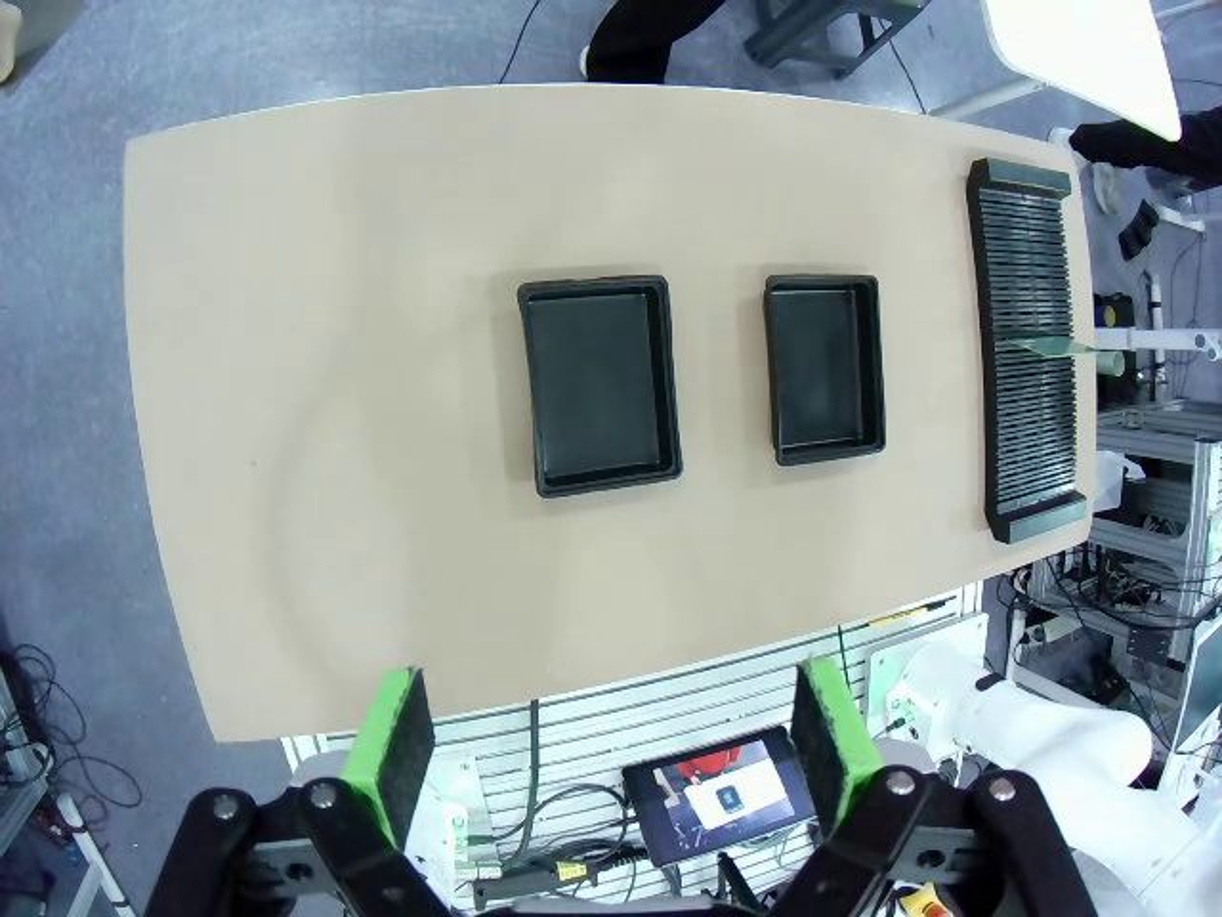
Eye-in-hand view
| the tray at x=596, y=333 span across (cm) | 13 |
